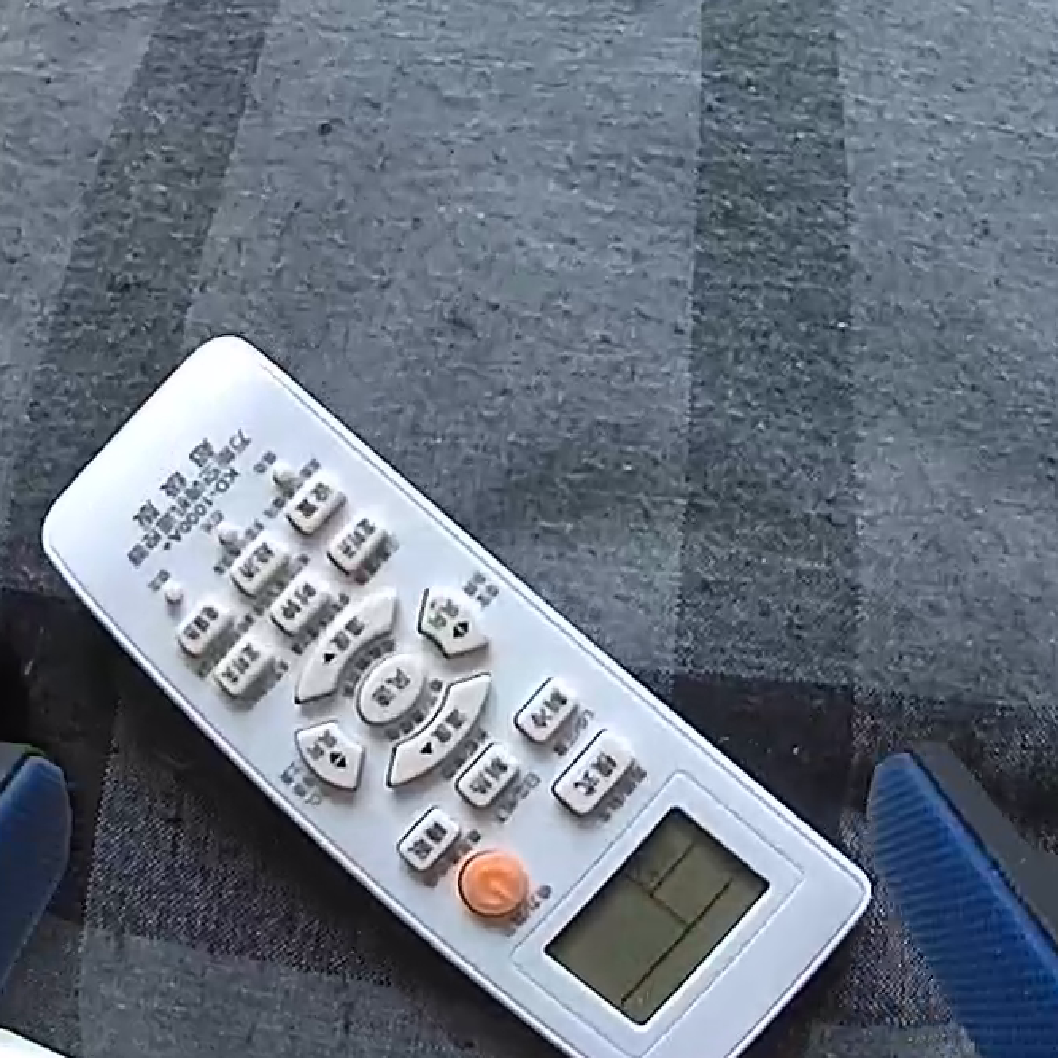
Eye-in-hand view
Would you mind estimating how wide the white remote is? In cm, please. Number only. 5
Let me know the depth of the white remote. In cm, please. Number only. 13
